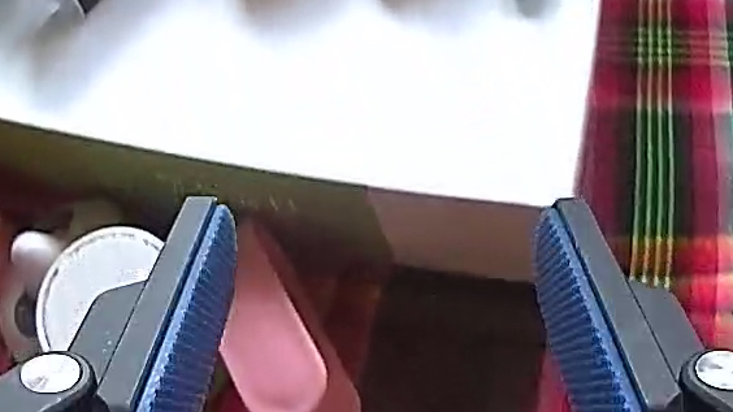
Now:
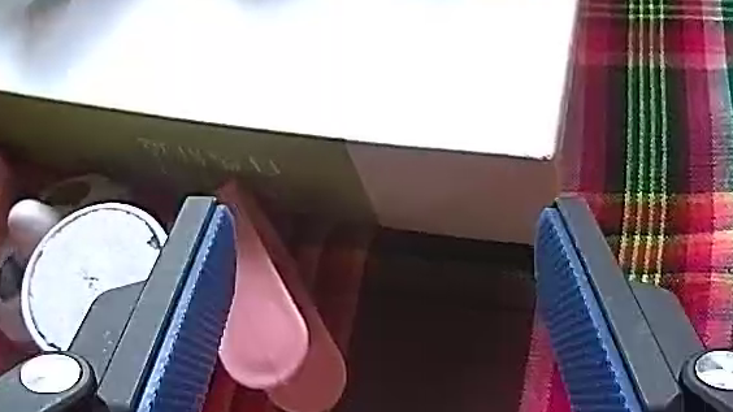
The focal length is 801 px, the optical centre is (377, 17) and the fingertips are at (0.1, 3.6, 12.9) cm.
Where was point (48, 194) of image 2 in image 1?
[59, 221]
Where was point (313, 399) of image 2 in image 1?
out of view
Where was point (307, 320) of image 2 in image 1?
[324, 356]
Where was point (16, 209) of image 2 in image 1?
[27, 240]
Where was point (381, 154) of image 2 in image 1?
[400, 199]
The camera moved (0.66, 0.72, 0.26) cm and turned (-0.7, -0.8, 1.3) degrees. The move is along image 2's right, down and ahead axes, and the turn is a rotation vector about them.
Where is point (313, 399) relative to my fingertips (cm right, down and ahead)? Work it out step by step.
Match in image 1: out of view, so can't triangulate
Depth by eye: about 14.0 cm
Right of the camera: about -1.2 cm
Down from the camera: about 7.3 cm
Offset = (right, down, depth) - fingertips = (-1.2, 7.3, 14.0) - (0.1, 3.6, 12.9) = (-1.3, 3.7, 1.1) cm
Between the fingers? no
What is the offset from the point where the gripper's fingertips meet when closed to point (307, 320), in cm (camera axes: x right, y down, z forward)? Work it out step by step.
Match in image 1: (324, 356)
Lens distortion: large, but it has little effect on this depth
Without the rotation = (324, 356) rotated by (0.7, 0.8, -1.3) degrees = (343, 345)
Parallax in x = 343 - 307 = 36 px
Pixels from centre = 343 - 377 = -34 px
Depth = (focal length * move right - pixels from centre * move ahead) / parallax = (801 * 0.66 - (-34) * 0.26) / 36 = (528.66 - (-8.84)) / 36 = 537.5 / 36 = 14.9 cm
Right of the camera: about -1.4 cm
Down from the camera: about 5.9 cm
Offset = (right, down, depth) - fingertips = (-1.4, 5.9, 14.9) - (0.1, 3.6, 12.9) = (-1.5, 2.3, 2.0) cm
Between the fingers? no
